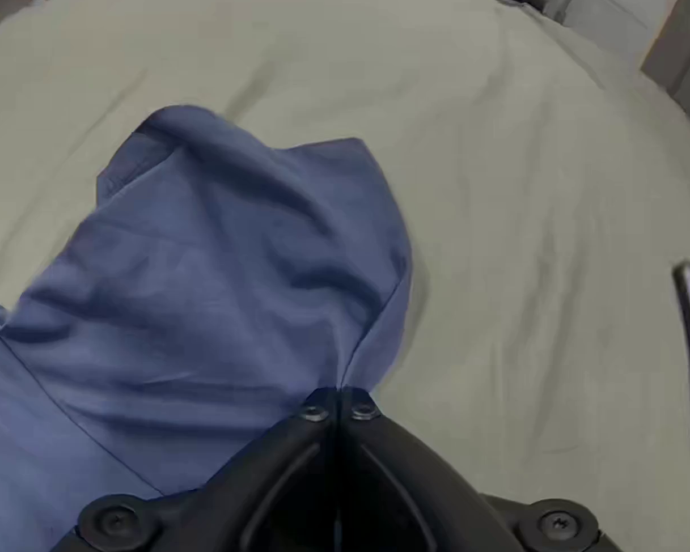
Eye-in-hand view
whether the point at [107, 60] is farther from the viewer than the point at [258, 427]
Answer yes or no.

Yes.

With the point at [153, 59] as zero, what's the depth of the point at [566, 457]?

-3.8 in.

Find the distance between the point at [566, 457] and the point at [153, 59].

15.8 in.

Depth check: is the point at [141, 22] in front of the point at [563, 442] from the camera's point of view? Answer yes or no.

No.

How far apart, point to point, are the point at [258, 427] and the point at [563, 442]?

5.3 in.

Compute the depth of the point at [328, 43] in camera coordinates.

9.2 in.

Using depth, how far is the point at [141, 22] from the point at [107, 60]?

4.4 in.

